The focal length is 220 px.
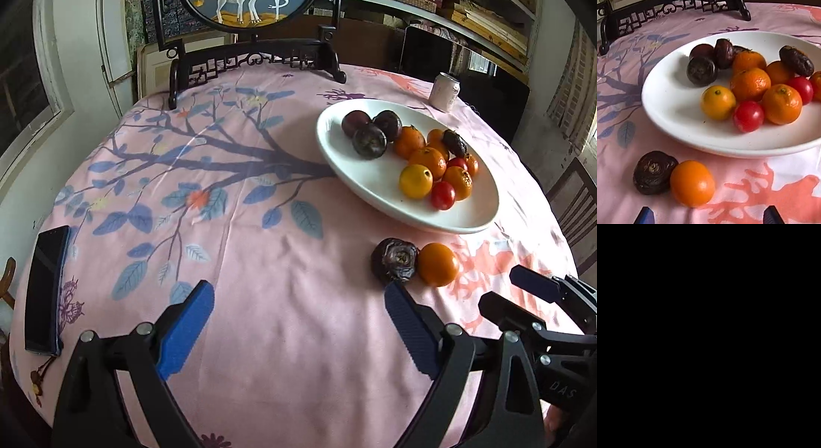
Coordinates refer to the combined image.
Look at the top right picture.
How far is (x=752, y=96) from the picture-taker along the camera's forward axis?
222 mm

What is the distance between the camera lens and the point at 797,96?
20.1 cm

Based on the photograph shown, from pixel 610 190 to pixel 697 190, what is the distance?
0.329 ft

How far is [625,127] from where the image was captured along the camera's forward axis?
265mm

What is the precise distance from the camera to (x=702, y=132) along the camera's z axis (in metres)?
0.23

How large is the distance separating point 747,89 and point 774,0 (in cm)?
105.8

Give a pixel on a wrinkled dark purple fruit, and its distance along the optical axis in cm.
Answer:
(654, 172), 18.3 cm

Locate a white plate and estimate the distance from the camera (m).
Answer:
(671,108), 0.257 m

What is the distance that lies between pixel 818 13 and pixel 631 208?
645 millimetres

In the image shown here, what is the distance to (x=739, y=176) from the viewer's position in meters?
0.19

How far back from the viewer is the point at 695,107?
0.26m

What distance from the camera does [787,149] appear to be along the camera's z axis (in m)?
0.16

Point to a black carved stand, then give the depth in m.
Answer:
[671, 5], 0.539 m

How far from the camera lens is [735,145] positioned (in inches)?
8.04

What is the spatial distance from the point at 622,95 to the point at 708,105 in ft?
0.56

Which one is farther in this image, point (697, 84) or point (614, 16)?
point (614, 16)

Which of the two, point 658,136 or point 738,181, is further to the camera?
point 658,136

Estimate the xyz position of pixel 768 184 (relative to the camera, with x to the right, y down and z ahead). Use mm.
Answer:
(52, 61, 176)

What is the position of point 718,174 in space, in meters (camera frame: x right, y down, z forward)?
(0.009, 0.056, 0.192)

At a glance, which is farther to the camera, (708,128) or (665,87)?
(665,87)
